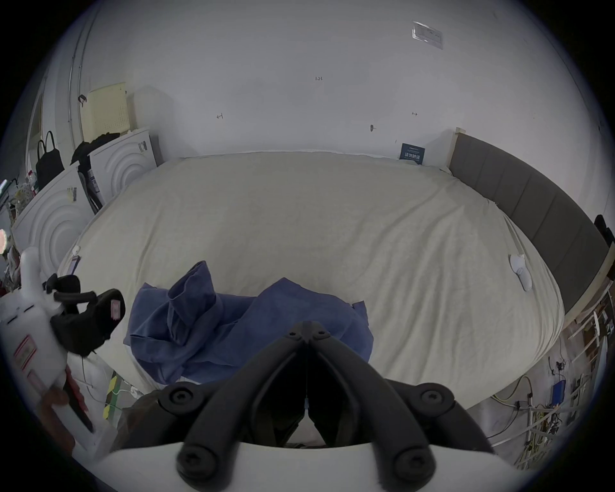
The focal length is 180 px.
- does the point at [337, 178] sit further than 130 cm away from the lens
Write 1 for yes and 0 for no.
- 0
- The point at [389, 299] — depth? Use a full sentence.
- As far as I can tell, the point at [389, 299] is 27.7 cm from the camera.
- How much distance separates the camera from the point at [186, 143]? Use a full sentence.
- The point at [186, 143] lies at roughly 102.0 cm from the camera.
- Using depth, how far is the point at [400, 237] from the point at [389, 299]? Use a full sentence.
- A string stretched from the point at [400, 237] to the point at [389, 299] would measure 17.6 cm.
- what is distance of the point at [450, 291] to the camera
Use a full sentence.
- Along the camera's viewing axis, the point at [450, 291] is 28.0 cm out.
